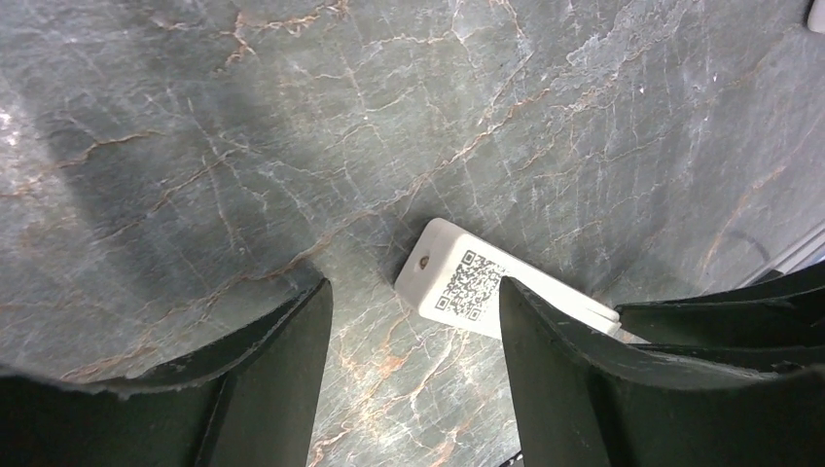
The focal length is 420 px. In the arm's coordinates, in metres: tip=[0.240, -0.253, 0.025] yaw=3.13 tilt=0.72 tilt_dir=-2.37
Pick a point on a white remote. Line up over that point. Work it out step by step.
White remote: pixel (456, 267)
Where the gripper would land: (403, 279)
Error right in the image ≈ 0.017 m
Error up in the image ≈ 0.004 m
Image right, in the arm's axes = (cos(yaw), sin(yaw)) = (cos(3.13), sin(3.13)) = (-1.000, 0.012)
Image up, in the arm's axes = (-sin(yaw), cos(yaw)) = (-0.012, -1.000)
Move = error right × image right + error up × image up = 0.017 × (-1.000, 0.012) + 0.004 × (-0.012, -1.000) = (-0.017, -0.004) m
Goal = tip + move = (0.240, -0.253) + (-0.017, -0.004) = (0.223, -0.257) m
Distance to move = √((-0.017)² + (-0.004)²) = 0.017 m
Lined up to begin with (within 0.02 m)? 0.017 < 0.02, so yes
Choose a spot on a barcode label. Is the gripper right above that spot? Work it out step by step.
Barcode label: pixel (471, 287)
Where the gripper would land: (403, 279)
Error right in the image ≈ 0.024 m
Error up in the image ≈ -0.006 m
Image right, in the arm's axes = (cos(yaw), sin(yaw)) = (cos(3.13), sin(3.13)) = (-1.000, 0.012)
Image up, in the arm's axes = (-sin(yaw), cos(yaw)) = (-0.012, -1.000)
Move = error right × image right + error up × image up = 0.024 × (-1.000, 0.012) + (-0.006) × (-0.012, -1.000) = (-0.024, 0.006) m
Goal = tip + move = (0.240, -0.253) + (-0.024, 0.006) = (0.216, -0.247) m
Distance to move = √((-0.024)² + 0.006²) = 0.025 m
Lined up (within 0.02 m)? 0.025 ≥ 0.02, so no
